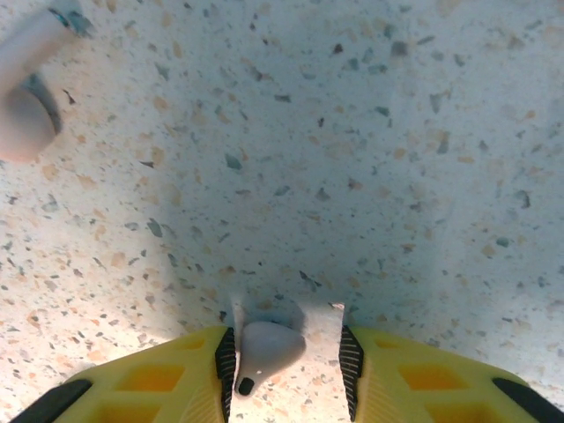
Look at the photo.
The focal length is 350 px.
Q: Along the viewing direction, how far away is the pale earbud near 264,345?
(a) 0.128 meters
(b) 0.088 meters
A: (b) 0.088 meters
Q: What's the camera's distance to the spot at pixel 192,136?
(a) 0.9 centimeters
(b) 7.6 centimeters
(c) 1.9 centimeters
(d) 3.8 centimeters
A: (b) 7.6 centimeters
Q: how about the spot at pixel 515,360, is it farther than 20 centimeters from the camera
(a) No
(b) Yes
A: (a) No
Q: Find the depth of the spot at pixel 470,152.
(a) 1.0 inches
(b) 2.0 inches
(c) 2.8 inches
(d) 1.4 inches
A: (c) 2.8 inches
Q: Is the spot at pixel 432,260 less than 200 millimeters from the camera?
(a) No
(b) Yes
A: (b) Yes
